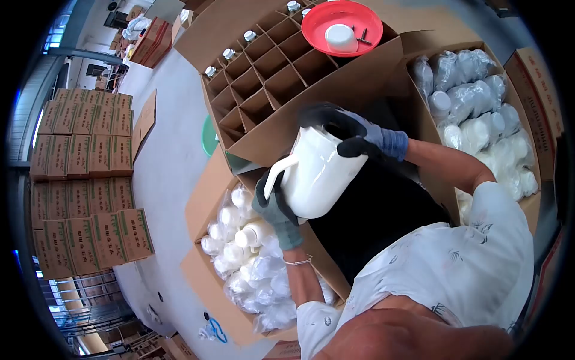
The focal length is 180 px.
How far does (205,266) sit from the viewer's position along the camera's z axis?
0.889 meters

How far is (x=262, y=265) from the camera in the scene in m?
0.698

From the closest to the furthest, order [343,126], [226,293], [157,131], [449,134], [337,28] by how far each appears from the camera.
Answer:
[343,126] < [337,28] < [449,134] < [226,293] < [157,131]

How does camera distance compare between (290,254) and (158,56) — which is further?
(158,56)

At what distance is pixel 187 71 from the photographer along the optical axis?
4.675ft

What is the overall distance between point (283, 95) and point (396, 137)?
42.5 cm

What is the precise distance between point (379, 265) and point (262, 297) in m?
0.604

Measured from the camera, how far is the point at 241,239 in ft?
2.484

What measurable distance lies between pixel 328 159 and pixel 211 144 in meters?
1.031

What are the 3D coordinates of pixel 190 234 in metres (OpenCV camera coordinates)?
(-0.579, 0.329, 0.951)

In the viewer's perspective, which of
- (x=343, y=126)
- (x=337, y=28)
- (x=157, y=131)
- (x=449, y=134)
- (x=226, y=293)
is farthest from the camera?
(x=157, y=131)

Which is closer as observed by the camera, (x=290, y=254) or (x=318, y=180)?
(x=318, y=180)

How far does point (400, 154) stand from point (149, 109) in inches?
113.71

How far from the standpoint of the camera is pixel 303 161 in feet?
0.949

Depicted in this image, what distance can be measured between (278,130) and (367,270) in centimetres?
48.1

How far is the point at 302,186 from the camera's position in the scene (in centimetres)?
30.3

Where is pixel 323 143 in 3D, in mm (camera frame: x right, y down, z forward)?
(52, -52, 266)

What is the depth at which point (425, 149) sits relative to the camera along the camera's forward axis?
0.238 metres

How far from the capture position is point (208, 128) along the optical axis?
1.088 metres

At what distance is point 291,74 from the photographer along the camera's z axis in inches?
21.83

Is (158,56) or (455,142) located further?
(158,56)

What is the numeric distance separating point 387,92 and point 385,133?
18.00 inches

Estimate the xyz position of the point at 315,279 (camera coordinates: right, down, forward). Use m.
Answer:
(0.063, 0.225, 0.366)
